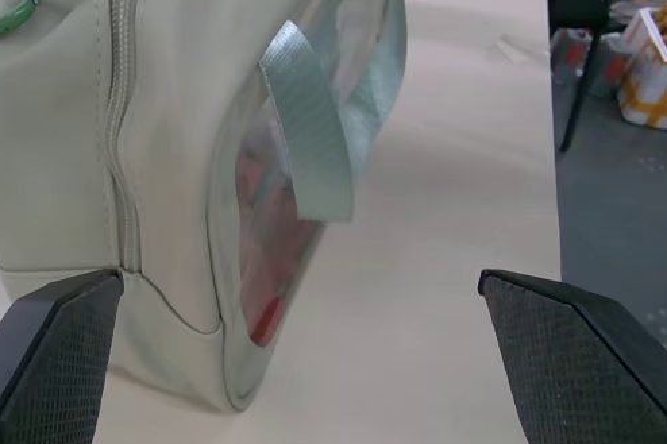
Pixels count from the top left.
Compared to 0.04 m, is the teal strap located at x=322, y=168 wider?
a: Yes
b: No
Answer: b
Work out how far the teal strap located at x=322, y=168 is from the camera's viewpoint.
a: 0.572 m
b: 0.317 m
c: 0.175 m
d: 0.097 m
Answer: c
